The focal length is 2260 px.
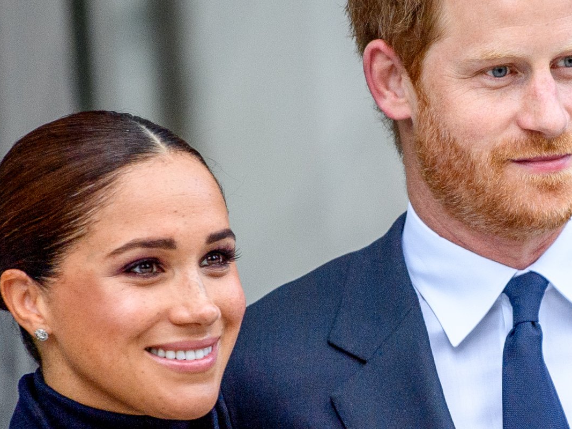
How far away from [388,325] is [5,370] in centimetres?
227

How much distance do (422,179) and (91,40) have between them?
200 cm

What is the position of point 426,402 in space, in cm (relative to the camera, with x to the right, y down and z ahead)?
(30, 41, 490)

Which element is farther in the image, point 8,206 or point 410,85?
point 410,85

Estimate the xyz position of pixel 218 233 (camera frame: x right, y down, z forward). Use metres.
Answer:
(-0.14, 0.04, 4.56)

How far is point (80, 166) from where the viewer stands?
445 centimetres

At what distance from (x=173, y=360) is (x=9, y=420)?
290cm

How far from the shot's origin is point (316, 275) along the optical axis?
573 centimetres

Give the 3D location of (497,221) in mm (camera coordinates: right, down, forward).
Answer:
(484, 15, 5165)

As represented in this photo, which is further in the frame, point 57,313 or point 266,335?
point 266,335

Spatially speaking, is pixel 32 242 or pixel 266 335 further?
pixel 266 335

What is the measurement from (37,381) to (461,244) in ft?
4.12

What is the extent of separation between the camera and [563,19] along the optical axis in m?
5.02

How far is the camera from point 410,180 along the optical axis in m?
5.76

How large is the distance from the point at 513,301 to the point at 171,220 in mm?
1090

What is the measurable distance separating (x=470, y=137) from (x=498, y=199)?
156 mm

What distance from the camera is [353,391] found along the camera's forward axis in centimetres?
505

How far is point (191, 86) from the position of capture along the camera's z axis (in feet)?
24.4

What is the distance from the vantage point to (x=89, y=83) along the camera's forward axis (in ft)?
23.9

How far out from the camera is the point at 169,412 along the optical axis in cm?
449

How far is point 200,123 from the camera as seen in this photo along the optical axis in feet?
24.5
